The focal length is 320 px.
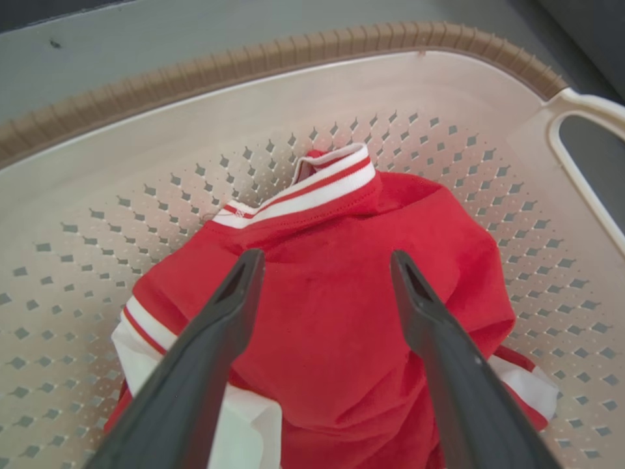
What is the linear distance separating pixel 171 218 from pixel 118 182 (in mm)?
41

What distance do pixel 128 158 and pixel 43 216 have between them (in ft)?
0.15

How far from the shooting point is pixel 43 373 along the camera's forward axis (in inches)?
5.77

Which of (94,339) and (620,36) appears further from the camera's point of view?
(620,36)

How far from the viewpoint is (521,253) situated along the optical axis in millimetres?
181

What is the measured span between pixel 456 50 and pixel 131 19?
0.29m

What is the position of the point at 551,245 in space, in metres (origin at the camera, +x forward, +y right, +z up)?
(0.164, 0.132, -0.006)

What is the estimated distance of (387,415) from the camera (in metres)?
0.14

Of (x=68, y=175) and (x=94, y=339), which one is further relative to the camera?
(x=94, y=339)

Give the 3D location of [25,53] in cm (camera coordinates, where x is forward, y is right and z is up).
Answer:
(26.5, -24.4, 15.4)

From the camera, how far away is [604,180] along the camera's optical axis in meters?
0.31

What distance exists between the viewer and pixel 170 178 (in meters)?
0.17

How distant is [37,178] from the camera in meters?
0.13

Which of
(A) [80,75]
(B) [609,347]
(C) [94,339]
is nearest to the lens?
(B) [609,347]

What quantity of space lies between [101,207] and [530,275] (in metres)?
0.24

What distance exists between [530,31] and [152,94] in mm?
435

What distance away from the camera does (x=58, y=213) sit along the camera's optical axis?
0.470ft

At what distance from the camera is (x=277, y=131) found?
0.583 ft

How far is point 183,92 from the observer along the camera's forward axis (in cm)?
13.2

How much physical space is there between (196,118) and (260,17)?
0.22 meters

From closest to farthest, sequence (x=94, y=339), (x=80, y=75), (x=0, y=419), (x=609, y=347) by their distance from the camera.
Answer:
(x=0, y=419)
(x=609, y=347)
(x=94, y=339)
(x=80, y=75)

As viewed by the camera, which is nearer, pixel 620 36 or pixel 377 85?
pixel 377 85

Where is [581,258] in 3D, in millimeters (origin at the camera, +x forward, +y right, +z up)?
(152, 140, -12)
